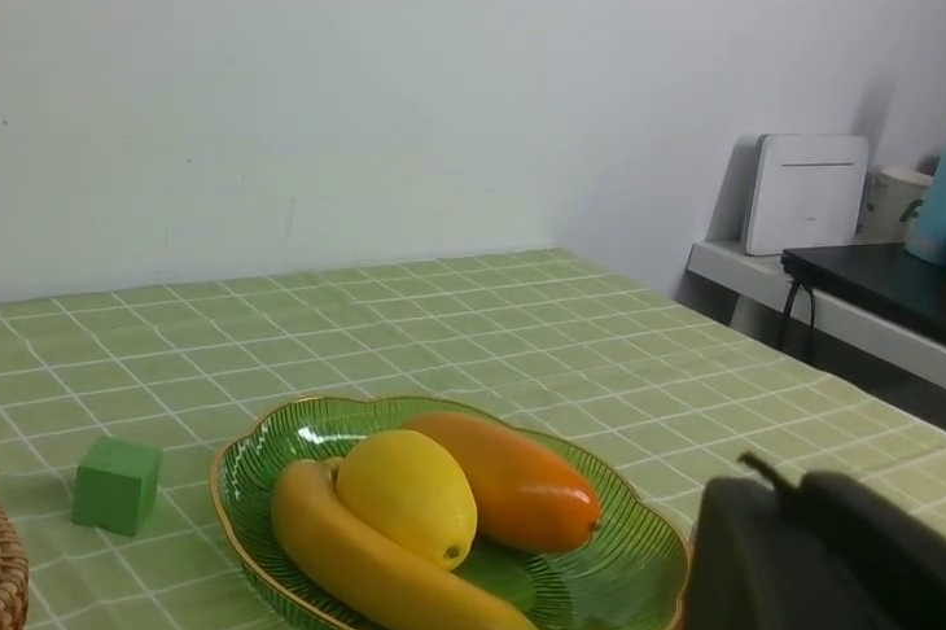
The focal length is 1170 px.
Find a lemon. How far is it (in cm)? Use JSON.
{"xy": [402, 485], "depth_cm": 57.7}
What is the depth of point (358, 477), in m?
0.588
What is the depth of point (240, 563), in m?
0.564
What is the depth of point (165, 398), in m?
0.703
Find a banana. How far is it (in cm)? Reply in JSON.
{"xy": [454, 618], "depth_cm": 51.8}
